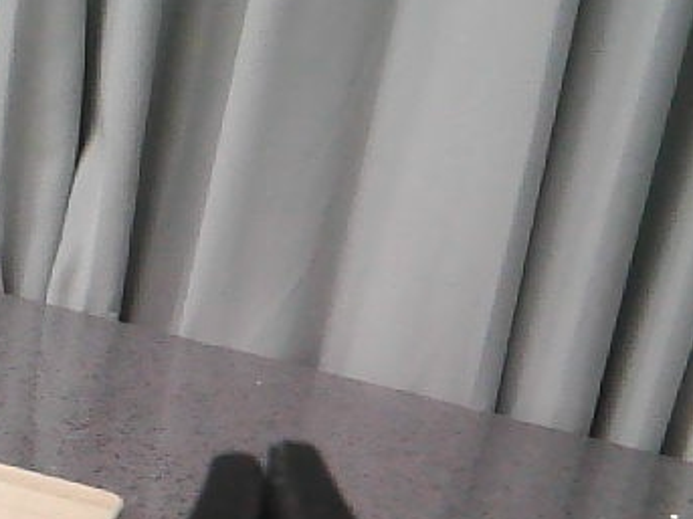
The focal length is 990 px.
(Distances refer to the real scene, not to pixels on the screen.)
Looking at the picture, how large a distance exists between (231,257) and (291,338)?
80 millimetres

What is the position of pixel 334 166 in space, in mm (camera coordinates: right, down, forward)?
(-9, -70, 744)

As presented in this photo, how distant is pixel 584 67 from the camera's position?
72.0cm

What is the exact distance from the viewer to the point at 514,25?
705 millimetres

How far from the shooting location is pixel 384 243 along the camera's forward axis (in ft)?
2.464

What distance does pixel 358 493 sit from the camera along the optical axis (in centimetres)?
54.7

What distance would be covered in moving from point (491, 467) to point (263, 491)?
1.813ft

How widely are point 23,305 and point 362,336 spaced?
26.0cm

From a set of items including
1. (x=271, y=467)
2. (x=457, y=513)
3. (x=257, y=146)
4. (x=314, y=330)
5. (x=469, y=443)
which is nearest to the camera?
(x=271, y=467)

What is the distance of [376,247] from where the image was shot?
754 millimetres

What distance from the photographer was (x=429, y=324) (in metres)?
0.747

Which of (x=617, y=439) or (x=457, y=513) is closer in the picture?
(x=457, y=513)

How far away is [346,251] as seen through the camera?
2.510 feet

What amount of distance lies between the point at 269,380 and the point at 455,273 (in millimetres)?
158

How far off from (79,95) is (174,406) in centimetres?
27.6

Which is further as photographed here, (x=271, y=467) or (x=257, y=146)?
(x=257, y=146)

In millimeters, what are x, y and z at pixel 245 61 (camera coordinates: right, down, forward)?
(-73, -143, 711)

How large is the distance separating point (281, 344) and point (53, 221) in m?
0.203

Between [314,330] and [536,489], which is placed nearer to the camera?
[536,489]

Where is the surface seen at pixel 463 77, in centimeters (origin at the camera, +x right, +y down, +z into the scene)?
(8.4, -13.1, 71.8)

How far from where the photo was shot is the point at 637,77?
2.311 ft

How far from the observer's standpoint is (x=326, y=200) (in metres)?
0.748

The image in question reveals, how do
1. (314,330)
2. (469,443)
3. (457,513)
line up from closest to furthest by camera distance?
(457,513)
(469,443)
(314,330)
